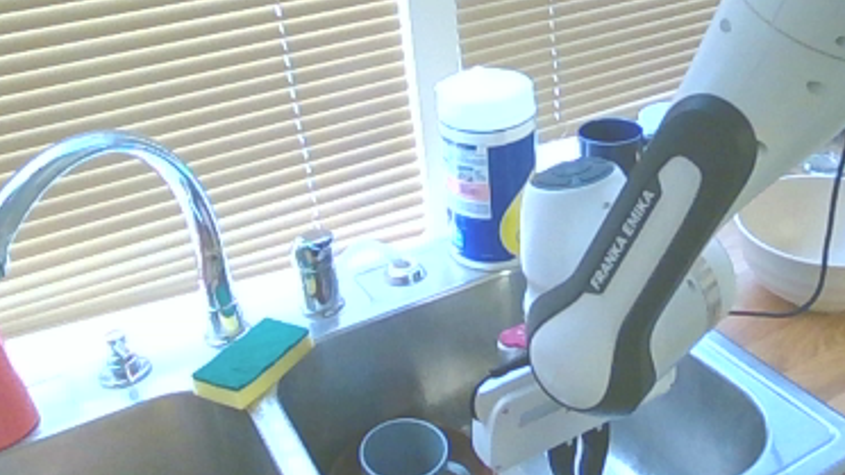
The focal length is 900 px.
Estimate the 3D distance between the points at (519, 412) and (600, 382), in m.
0.180
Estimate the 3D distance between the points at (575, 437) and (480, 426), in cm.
10.3
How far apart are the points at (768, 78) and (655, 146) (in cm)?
7.6
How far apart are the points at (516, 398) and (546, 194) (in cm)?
17.9
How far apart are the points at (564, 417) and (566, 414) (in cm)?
0.3
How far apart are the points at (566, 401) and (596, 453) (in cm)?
24.6
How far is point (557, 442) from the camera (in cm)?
78.0
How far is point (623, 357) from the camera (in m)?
0.576
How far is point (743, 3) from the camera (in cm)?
51.1
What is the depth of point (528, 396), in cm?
74.3
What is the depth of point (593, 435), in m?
0.812
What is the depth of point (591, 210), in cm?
68.3
